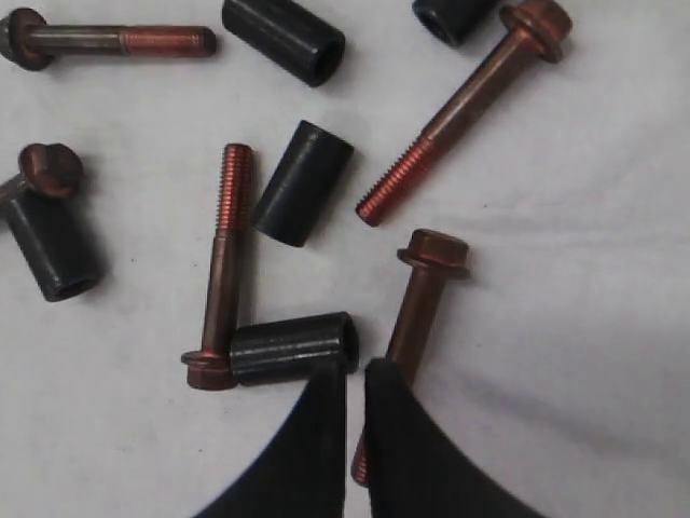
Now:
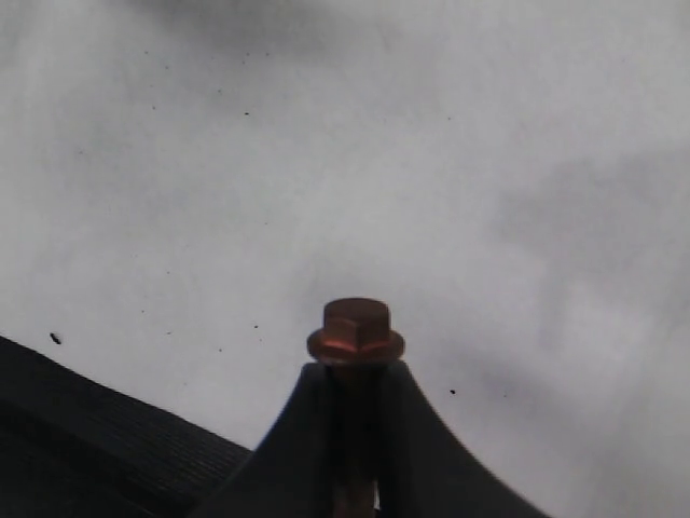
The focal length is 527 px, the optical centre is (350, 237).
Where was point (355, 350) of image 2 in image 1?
moved
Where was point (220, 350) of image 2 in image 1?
out of view
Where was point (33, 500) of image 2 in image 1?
out of view
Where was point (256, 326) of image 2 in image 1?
out of view
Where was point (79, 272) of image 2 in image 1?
out of view
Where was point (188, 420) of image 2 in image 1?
out of view
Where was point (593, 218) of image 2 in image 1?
out of view
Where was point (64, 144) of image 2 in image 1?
out of view
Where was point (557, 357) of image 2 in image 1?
out of view
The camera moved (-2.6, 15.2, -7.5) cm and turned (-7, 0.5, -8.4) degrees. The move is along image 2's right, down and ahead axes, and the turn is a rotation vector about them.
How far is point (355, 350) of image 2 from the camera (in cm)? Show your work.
Match in image 1: it moved, so can't triangulate
Estimated depth ≈ 10.0 cm
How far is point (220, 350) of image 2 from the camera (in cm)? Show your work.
Match in image 1: out of view, so can't triangulate
Estimated depth ≈ 27.8 cm
